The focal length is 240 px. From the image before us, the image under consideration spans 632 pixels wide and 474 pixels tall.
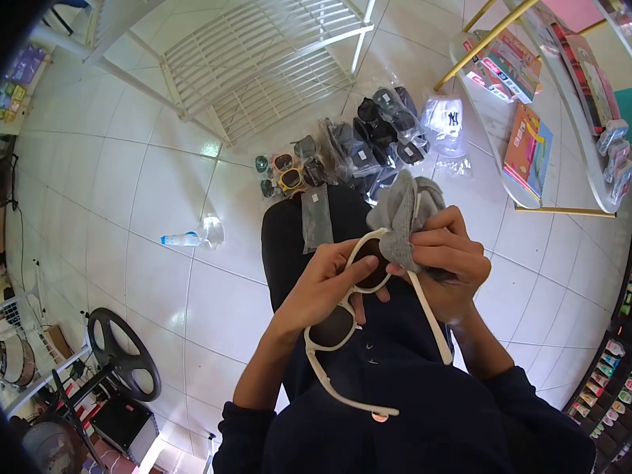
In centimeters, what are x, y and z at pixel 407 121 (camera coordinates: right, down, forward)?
(22.2, -29.2, 52.7)

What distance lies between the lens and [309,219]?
0.532 meters

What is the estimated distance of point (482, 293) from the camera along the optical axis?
25.77 inches

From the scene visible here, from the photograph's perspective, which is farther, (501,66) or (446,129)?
(446,129)

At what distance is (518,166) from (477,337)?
56.2 centimetres

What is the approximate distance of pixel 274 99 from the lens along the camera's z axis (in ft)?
1.943

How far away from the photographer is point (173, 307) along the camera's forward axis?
68.7 centimetres

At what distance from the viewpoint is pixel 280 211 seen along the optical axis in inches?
22.35

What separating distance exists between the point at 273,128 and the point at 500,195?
73.1cm

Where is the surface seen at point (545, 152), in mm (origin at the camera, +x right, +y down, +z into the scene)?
(701, -277, 461)

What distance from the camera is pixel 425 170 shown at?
61.6 cm

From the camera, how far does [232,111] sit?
62.0 cm

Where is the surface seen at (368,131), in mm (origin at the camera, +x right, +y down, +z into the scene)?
(119, -251, 529)

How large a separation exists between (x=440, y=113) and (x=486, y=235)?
1.324ft

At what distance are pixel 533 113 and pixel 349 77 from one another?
59.2cm

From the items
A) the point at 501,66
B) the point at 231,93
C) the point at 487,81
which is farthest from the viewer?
the point at 231,93

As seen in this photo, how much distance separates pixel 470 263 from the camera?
150 millimetres

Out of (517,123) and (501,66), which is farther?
(517,123)

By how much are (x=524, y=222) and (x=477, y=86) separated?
0.506 m

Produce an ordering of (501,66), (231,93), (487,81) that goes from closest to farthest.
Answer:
(501,66) < (487,81) < (231,93)

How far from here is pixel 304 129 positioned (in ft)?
1.968

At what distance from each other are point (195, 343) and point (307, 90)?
0.853 metres

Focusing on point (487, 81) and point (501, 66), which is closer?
point (501, 66)
